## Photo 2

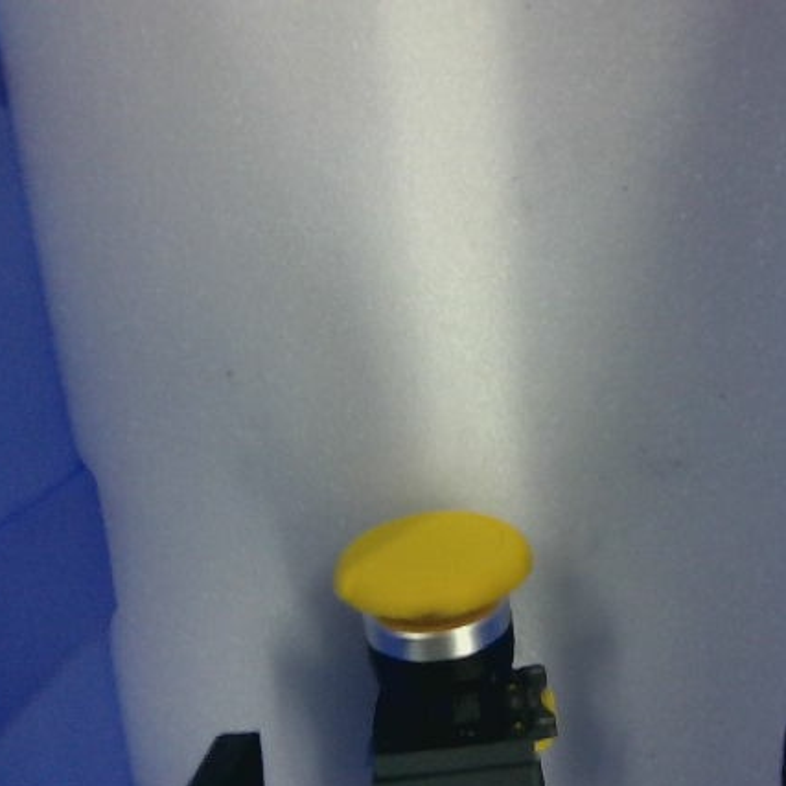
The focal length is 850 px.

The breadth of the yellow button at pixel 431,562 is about 4 centimeters.
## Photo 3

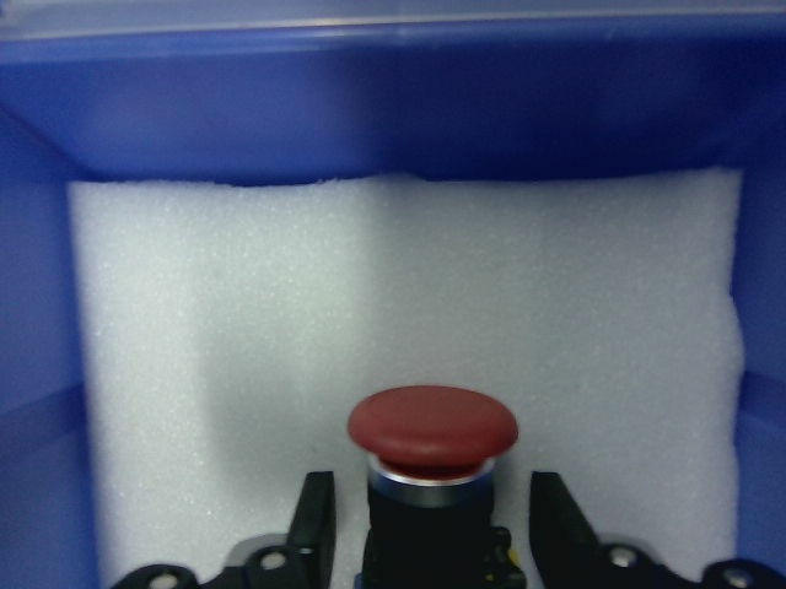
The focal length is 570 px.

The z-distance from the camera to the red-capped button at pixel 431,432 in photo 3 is 13 centimeters.
